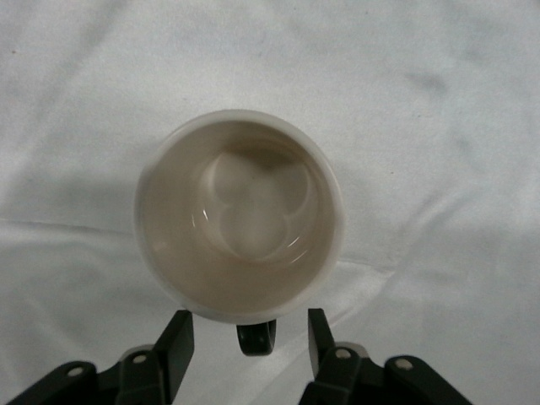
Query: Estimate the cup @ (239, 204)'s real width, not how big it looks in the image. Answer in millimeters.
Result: 122 millimeters
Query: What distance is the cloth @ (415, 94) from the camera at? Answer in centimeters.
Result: 21.2 centimeters
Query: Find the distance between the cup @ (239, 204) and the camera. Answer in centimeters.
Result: 21.2 centimeters
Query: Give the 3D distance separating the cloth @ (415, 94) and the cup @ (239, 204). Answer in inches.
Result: 5.3 inches
